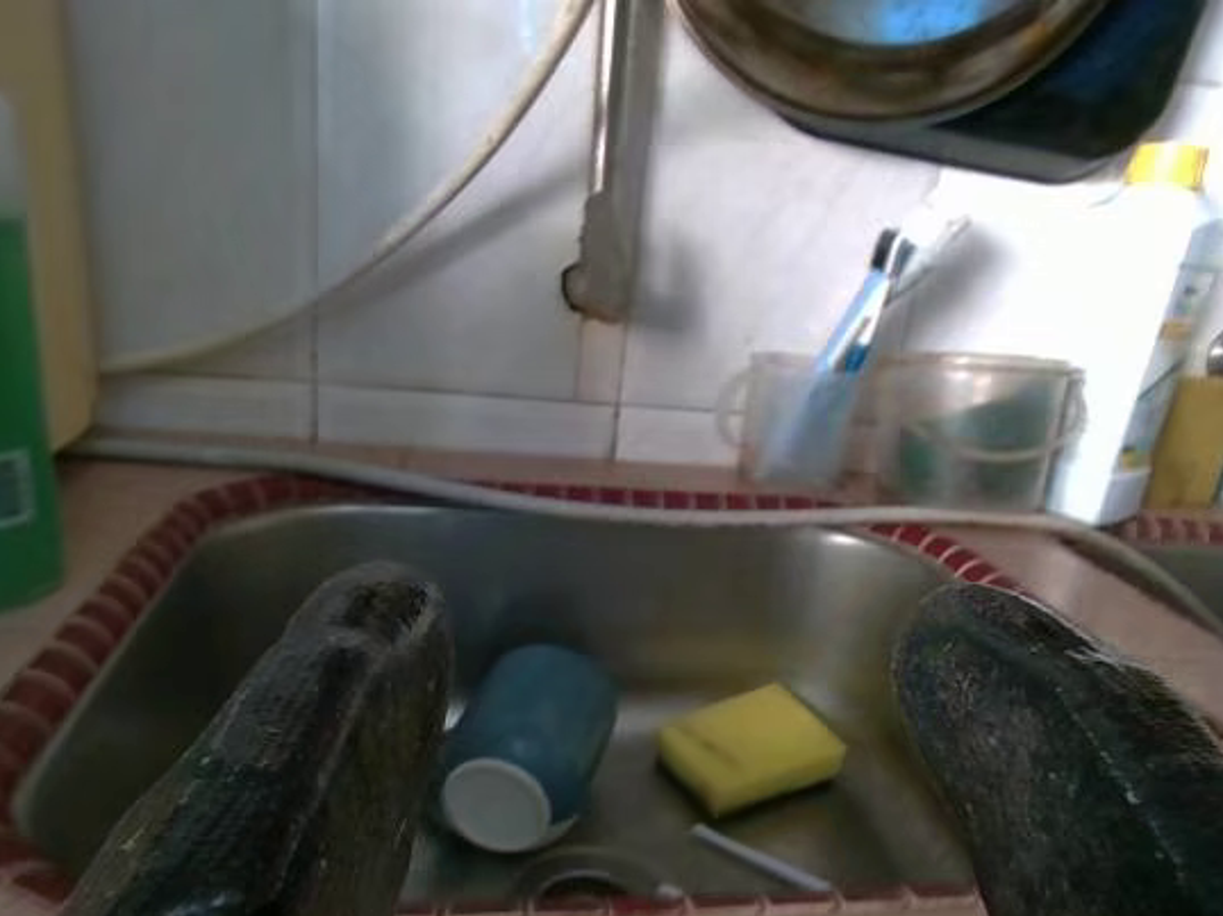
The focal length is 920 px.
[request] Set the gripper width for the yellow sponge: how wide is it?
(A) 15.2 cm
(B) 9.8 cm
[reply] (B) 9.8 cm
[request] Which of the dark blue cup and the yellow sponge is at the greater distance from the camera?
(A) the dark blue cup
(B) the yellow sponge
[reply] (B) the yellow sponge
